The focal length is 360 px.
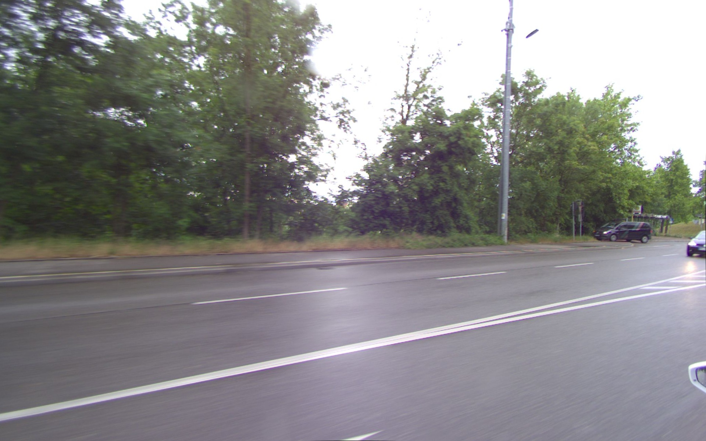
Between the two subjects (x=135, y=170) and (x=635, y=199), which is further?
(x=635, y=199)

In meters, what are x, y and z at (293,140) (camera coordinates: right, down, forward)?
(-2.83, -3.61, 16.47)

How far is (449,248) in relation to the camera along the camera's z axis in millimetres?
16743

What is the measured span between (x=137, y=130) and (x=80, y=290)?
21.3ft

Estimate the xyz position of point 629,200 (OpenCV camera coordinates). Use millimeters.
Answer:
(29674, -2322, 39274)

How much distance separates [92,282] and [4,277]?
1.64 metres

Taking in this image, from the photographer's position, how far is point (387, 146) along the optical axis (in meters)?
23.2

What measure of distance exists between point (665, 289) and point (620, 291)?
128 centimetres

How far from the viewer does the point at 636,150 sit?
39.6m

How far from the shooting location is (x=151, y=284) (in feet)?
25.3

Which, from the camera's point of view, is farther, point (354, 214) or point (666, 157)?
point (666, 157)

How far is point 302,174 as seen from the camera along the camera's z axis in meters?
16.7

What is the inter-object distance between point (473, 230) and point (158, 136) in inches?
746

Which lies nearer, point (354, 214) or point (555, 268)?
point (555, 268)

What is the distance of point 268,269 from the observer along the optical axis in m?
10.2

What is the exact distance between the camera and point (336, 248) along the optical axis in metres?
14.6

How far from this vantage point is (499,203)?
72.7ft

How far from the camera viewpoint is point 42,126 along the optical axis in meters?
12.0

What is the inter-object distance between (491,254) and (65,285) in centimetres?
1441

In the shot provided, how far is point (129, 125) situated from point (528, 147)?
21.0m

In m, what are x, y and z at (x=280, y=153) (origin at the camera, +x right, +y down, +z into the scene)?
(-3.18, -2.85, 15.42)

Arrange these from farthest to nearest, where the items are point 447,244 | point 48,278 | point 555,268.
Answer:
point 447,244 → point 555,268 → point 48,278

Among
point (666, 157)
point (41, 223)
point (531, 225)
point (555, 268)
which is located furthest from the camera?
point (666, 157)
